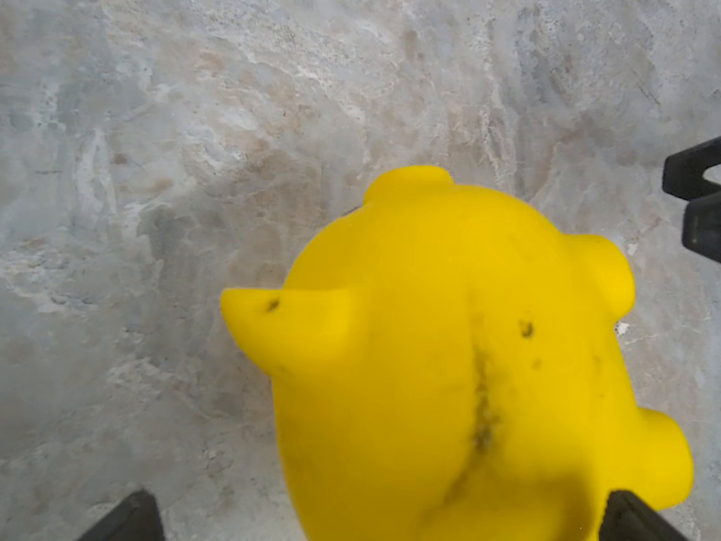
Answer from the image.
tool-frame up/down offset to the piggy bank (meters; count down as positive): -0.018
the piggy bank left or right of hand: right
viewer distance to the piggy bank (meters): 0.092
